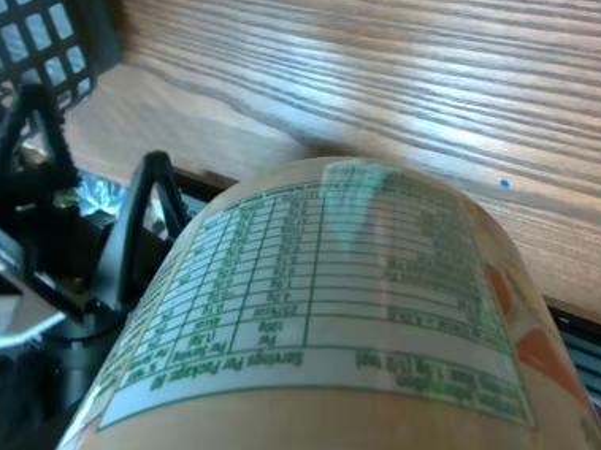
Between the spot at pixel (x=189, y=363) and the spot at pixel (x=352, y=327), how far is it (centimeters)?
2.0 cm.
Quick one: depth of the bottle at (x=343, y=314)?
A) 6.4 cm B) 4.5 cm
A)
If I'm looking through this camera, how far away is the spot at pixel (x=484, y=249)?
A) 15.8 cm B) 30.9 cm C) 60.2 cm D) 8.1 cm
D)
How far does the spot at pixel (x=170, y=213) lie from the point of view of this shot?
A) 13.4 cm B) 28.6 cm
B)
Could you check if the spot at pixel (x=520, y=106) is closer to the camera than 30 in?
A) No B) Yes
B)
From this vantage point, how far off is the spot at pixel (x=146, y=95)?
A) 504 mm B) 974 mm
A)
